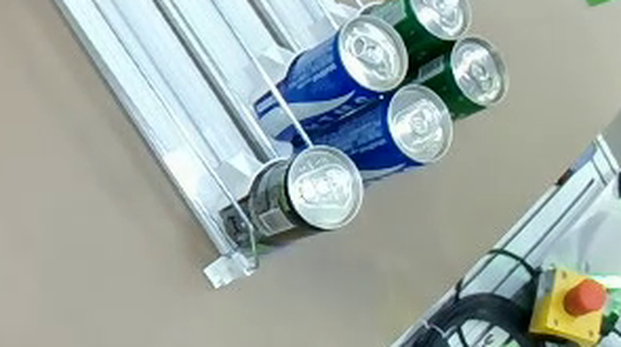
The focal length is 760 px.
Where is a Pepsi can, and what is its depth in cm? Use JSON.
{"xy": [335, 78], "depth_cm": 48.3}
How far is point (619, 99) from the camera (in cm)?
77.1
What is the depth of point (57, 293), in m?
0.514
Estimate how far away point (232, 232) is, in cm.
55.2
